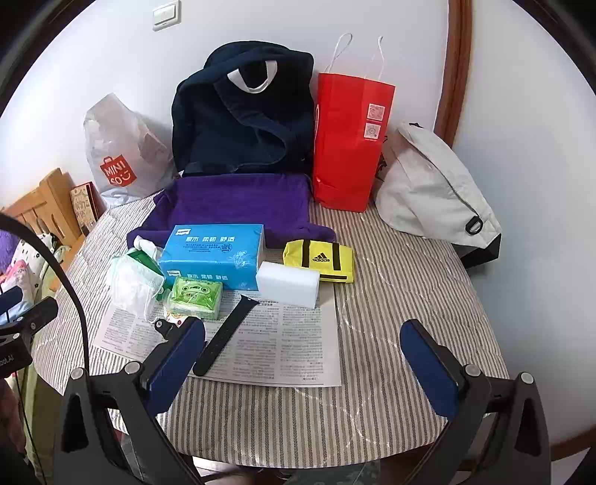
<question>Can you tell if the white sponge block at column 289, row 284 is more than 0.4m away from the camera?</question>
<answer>no</answer>
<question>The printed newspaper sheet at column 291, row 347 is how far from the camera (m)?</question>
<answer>0.275m</answer>
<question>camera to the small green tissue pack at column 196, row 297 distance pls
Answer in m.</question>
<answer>0.286m</answer>
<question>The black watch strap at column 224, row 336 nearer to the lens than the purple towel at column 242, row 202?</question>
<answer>yes</answer>
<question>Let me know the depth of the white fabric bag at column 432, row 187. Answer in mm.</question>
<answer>335mm</answer>
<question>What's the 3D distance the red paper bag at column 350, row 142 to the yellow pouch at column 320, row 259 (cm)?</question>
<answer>21.8cm</answer>
